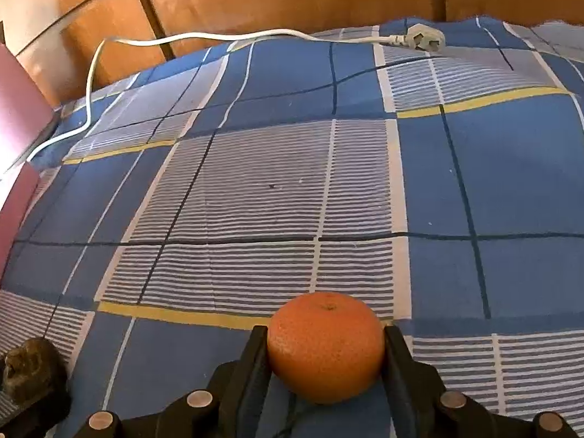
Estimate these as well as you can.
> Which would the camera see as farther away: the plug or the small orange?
plug
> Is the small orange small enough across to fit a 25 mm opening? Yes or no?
no
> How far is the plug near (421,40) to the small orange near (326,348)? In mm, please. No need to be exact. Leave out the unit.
278
